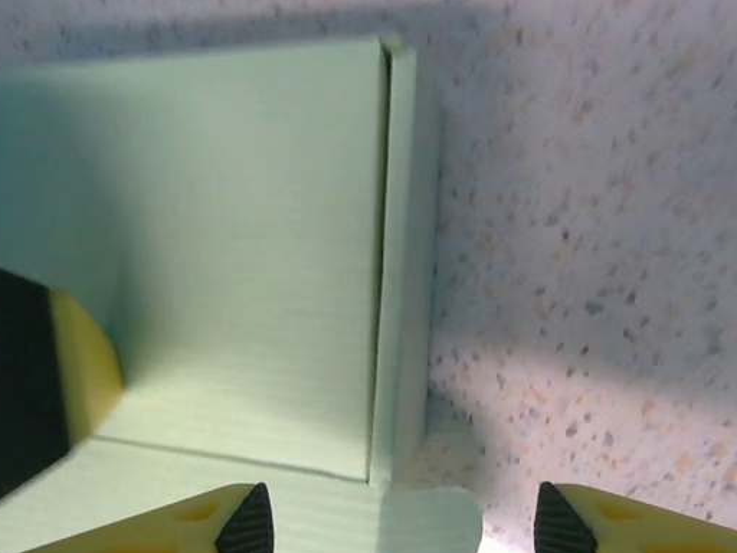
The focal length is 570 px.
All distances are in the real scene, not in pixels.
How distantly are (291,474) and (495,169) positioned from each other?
99mm

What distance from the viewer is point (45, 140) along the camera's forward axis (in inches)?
6.41

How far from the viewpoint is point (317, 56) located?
0.134 m

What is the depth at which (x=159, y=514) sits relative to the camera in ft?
0.253

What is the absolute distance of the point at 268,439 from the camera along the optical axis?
0.139 meters

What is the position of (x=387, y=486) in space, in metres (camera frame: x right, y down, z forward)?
(0.005, 0.050, 0.131)

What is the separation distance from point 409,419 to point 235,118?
0.287 ft

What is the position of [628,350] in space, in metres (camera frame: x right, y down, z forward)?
(0.070, 0.020, 0.148)

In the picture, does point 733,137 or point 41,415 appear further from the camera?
point 733,137

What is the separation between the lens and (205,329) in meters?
0.145

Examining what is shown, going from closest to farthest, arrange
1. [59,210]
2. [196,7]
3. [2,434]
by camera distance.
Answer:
[2,434] < [59,210] < [196,7]

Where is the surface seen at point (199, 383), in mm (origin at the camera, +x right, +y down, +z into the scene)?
(-43, 28, 145)

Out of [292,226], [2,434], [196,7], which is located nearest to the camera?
[2,434]

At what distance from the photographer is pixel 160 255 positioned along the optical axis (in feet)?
0.490

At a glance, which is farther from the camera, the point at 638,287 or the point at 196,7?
the point at 196,7

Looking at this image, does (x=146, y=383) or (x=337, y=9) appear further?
(x=337, y=9)

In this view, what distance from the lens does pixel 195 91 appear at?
0.146 m

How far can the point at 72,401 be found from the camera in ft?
0.397

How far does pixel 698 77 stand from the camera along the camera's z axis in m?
0.144

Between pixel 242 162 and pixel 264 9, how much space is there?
0.237 ft

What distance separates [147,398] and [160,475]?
0.021 meters

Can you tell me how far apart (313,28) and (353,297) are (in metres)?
0.096

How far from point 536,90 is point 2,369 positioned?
0.144 metres
